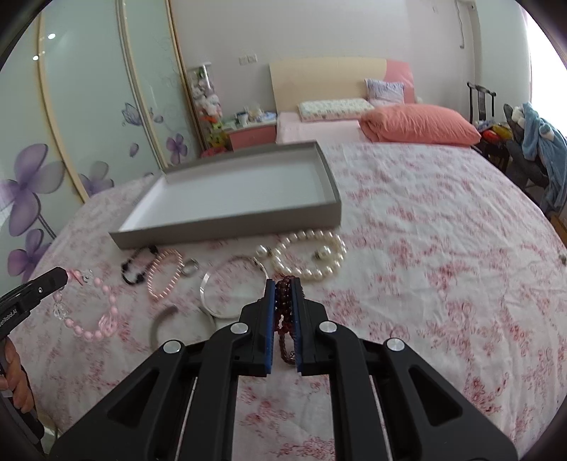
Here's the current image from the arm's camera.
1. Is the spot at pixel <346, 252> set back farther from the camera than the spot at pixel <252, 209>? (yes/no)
No.
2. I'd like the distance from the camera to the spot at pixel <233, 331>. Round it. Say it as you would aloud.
Seven centimetres.
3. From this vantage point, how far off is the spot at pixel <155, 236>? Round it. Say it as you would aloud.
Twenty-five centimetres.
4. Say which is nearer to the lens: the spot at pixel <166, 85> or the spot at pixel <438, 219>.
The spot at pixel <438, 219>.
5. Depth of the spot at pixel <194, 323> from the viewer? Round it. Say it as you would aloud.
Eighteen centimetres.
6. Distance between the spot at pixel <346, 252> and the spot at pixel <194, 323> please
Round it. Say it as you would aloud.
Sixteen centimetres.
